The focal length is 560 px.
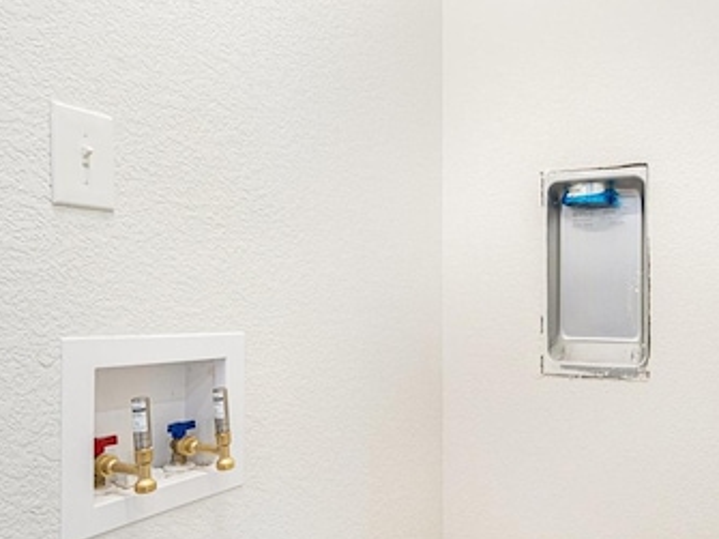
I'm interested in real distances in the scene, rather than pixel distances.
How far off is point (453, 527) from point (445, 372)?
1.52ft

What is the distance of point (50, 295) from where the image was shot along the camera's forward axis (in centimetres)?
76

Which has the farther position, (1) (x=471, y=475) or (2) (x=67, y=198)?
(1) (x=471, y=475)

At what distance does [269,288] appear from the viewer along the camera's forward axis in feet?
3.51

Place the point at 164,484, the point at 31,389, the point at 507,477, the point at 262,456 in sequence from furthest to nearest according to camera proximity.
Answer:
1. the point at 507,477
2. the point at 262,456
3. the point at 164,484
4. the point at 31,389

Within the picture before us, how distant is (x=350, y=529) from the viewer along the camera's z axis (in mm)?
1249

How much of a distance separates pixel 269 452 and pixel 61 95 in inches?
25.5

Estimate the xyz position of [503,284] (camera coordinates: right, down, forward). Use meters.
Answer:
(0.43, 0.05, 1.58)

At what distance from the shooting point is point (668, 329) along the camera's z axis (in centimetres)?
132

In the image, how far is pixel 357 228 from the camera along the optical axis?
1.33 meters

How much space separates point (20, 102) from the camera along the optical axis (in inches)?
29.2

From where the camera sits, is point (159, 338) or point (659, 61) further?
point (659, 61)

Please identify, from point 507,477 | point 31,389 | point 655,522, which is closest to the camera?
point 31,389

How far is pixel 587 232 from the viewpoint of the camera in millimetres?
1495

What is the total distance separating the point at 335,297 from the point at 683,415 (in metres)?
0.92

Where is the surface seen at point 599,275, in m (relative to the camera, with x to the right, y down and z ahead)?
(0.68, 0.02, 1.47)

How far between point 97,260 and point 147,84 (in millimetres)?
269

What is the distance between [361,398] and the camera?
131cm

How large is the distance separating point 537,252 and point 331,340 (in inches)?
26.4

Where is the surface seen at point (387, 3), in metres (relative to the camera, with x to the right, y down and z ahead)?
(0.09, -0.68, 1.48)

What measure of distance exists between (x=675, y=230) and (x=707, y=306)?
21 cm

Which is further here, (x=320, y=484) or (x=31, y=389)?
(x=320, y=484)

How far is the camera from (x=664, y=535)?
4.21 feet
